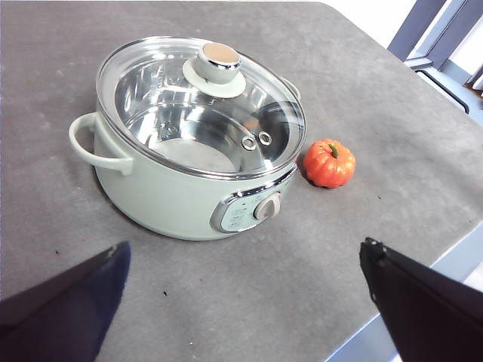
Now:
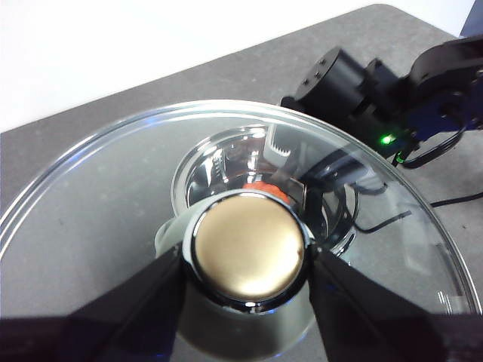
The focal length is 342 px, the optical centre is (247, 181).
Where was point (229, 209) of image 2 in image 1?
moved
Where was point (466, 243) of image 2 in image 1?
[378, 209]
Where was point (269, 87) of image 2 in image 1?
[213, 40]
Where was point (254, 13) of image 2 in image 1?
out of view
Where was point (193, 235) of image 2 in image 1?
moved
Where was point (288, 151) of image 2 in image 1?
out of view
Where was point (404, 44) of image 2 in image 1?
[341, 40]
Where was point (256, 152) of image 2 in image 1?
out of view
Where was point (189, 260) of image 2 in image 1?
moved
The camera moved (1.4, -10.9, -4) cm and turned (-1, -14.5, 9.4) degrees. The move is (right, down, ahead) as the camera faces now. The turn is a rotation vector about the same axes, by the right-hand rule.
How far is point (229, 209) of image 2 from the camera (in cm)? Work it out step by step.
Same point in image 1: it moved, so can't triangulate
Estimated depth ≈ 12.2 cm
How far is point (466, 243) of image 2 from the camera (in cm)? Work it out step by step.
Same point in image 1: (378, 209)
Lens distortion: small
With the camera's turn undone = (378, 209) rotated by (1, 14.5, -9.4) degrees = (493, 174)
Disparity in y = 174 − 243 = -69 px
Pixels from centre = 174 − 181 = -7 px
Depth = (focal length × move down − pixels from centre × move ahead) ÷ disparity = (342 × (-10.9) − (-7) × (-4)) ÷ (-69) = (-3727.8 − 28) ÷ (-69) = -3755.8 ÷ (-69) = 54.4 cm
